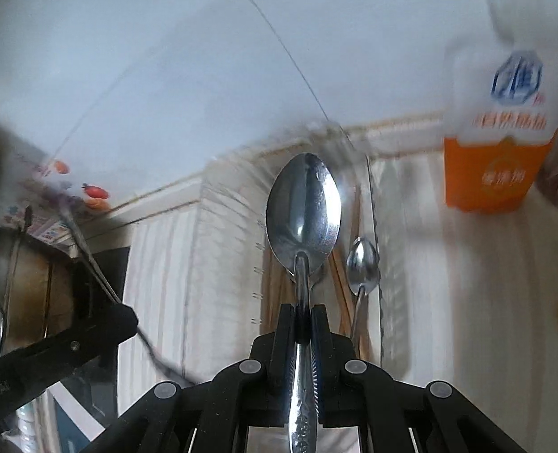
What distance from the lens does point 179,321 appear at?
14.13 inches

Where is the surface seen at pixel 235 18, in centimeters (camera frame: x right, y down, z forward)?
(-3.6, -15.5, 16.1)

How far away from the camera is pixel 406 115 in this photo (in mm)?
239

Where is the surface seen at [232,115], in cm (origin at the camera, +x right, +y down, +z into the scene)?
(-4.9, -11.3, 26.4)

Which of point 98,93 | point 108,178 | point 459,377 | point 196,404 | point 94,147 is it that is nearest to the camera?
point 196,404

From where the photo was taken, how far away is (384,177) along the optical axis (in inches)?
11.31

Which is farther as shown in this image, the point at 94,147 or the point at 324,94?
the point at 94,147

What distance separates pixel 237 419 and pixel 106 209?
0.544 meters

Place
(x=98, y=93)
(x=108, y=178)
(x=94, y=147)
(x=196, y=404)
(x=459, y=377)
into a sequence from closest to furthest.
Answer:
(x=196, y=404) < (x=459, y=377) < (x=98, y=93) < (x=94, y=147) < (x=108, y=178)

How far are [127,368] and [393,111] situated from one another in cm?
54.3

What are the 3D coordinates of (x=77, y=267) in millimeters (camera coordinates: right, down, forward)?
(-435, 80, 473)

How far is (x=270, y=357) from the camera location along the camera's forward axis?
0.288 feet

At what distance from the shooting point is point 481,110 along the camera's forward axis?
0.124m

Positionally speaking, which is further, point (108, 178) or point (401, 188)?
point (108, 178)

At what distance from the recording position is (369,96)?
225 mm

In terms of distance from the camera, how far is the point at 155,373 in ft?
1.144

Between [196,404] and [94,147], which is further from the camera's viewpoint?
[94,147]

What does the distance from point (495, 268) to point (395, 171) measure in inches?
5.92

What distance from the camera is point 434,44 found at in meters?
0.157

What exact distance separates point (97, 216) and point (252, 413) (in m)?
0.601

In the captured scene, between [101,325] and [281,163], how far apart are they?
0.853 feet

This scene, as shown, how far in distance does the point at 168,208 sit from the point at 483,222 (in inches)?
17.43

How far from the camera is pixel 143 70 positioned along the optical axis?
202 mm
